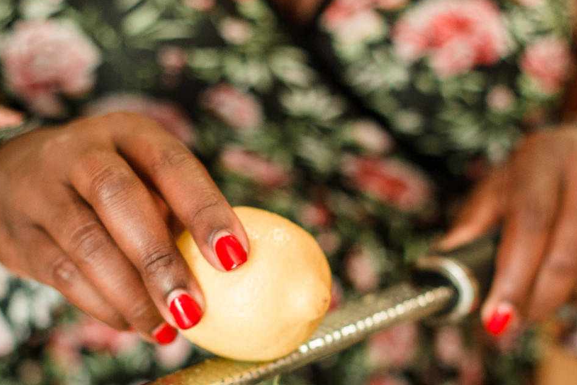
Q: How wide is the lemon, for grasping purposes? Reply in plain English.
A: Around 0.064 m, I'd say.
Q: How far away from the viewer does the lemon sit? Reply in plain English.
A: Around 0.538 m.
